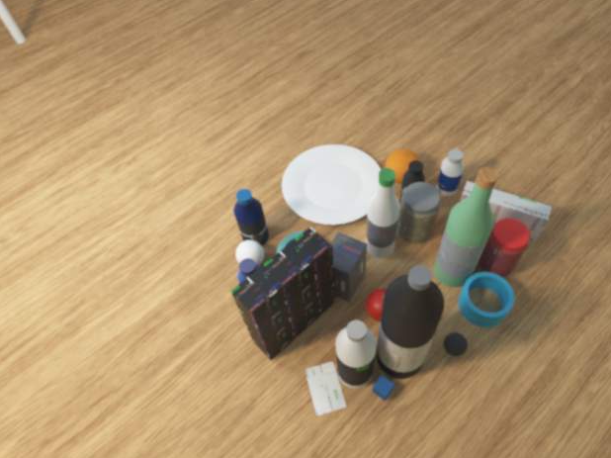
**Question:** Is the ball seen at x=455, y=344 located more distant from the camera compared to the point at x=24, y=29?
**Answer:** no

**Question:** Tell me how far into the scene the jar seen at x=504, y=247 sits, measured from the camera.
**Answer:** around 88.7 cm

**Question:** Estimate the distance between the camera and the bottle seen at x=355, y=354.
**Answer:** around 75.2 cm

